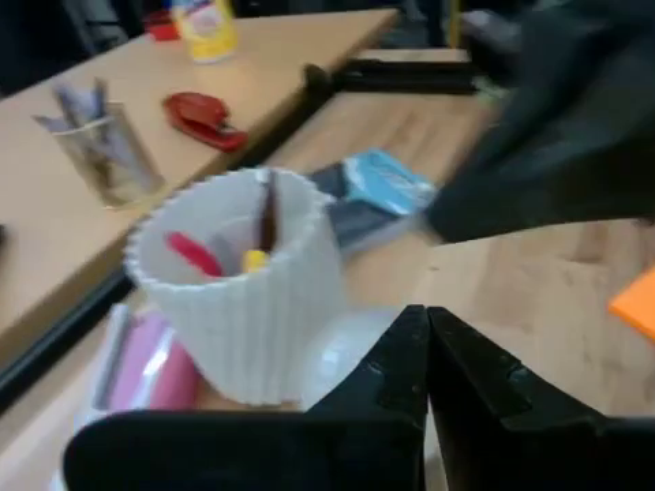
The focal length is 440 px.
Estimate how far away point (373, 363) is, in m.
0.074
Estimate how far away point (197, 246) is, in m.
0.243
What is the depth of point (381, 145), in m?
0.552
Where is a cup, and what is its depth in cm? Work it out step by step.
Position in the image: (249, 319)
Edges: (180, 339), (329, 228)
Size in pixels = sqrt((329 - 180)^2 + (339 - 228)^2) = 186 px
Actual size: about 10.7 cm
Distance from the camera = focal length * actual size / size in pixels = 440 * 10.7 / 186 = 25.3 cm
